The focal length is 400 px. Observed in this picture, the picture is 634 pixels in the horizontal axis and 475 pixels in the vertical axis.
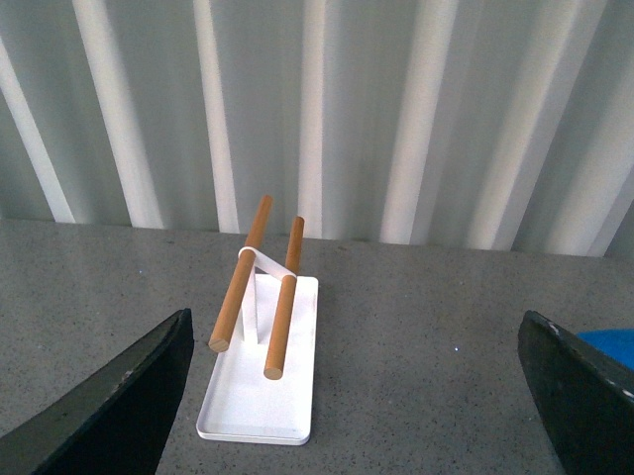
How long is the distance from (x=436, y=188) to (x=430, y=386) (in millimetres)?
329

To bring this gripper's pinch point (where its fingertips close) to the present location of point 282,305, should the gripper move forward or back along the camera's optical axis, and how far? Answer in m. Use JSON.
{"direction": "forward", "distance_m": 0.260}

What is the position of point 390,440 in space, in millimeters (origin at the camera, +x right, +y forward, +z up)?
(70, 372, -187)

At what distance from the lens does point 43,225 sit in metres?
0.703

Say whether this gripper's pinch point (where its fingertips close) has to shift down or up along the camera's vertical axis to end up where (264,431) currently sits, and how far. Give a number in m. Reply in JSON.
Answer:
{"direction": "down", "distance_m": 0.158}

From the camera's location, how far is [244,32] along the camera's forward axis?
0.520 meters

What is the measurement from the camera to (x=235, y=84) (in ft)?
1.797

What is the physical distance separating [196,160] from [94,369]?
36.1 centimetres

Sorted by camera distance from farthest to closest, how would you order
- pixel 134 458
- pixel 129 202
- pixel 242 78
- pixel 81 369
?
1. pixel 129 202
2. pixel 242 78
3. pixel 81 369
4. pixel 134 458

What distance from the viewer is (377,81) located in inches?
22.04

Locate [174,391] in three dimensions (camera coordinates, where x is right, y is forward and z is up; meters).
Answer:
(-0.032, 0.089, -0.034)

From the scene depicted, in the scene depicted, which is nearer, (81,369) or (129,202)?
(81,369)

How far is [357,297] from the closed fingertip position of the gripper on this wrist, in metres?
0.460

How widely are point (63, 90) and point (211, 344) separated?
1.746 feet

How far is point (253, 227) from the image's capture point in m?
0.421

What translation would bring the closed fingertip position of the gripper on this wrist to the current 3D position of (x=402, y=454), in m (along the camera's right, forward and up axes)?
(0.070, 0.259, -0.173)

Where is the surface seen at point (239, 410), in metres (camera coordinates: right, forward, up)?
(-0.078, 0.394, -0.167)

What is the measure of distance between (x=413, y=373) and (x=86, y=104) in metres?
0.614

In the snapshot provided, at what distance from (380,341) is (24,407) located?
38.3cm

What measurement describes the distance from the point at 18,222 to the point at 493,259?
841 mm

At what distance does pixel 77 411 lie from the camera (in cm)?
6.4

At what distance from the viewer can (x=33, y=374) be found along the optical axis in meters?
0.422

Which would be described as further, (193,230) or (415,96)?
(193,230)

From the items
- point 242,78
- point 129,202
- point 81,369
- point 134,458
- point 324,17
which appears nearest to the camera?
point 134,458

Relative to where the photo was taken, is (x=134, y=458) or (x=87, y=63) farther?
(x=87, y=63)

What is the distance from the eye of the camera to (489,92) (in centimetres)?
56.5

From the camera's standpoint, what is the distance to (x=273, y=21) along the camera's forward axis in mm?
527
